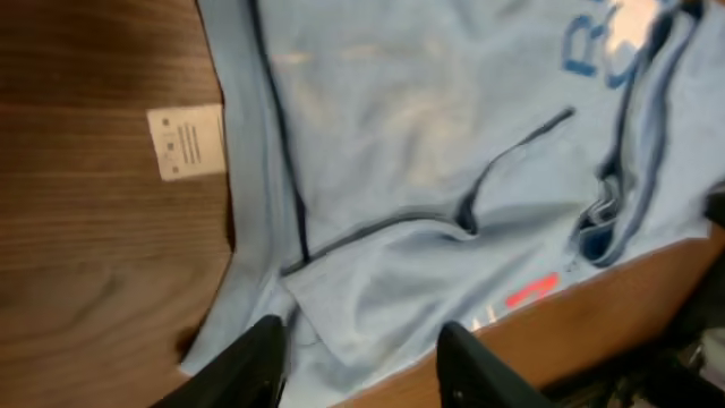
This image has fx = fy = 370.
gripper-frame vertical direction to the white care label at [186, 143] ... up
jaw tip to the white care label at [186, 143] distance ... 0.092m
